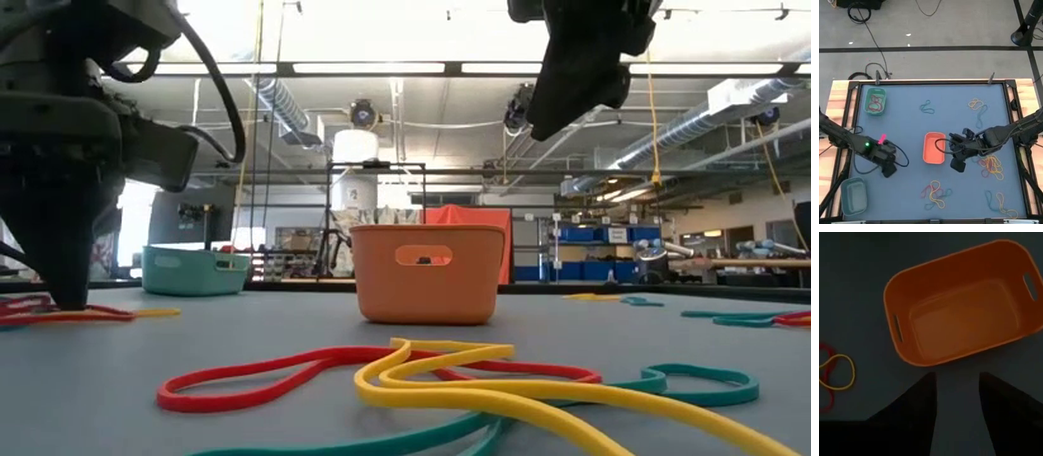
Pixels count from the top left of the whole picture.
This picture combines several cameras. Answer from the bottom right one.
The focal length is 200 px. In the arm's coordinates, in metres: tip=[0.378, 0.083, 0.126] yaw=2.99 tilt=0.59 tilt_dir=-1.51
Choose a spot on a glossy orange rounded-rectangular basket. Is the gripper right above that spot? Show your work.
Glossy orange rounded-rectangular basket: at (967, 303)
Going straight down, the gripper lands at: (966, 385)
Gap right in the image ≈ 0.005 m
Gap up in the image ≈ 0.103 m
Image right, in the arm's axes = (cos(yaw), sin(yaw)) = (cos(2.99), sin(2.99)) = (-0.989, 0.151)
Image up, in the arm's axes = (-sin(yaw), cos(yaw)) = (-0.151, -0.989)
Move = gap right * image right + gap up * image up = 0.005 * (-0.989, 0.151) + 0.103 * (-0.151, -0.989) = (-0.020, -0.101) m
Goal = tip + move = (0.378, 0.083) + (-0.020, -0.101) = (0.358, -0.018) m
Length of the move = sqrt((-0.020)^2 + (-0.101)^2) = 0.103 m
Lined up (within 0.02 m)? 0.103 >= 0.02, so no
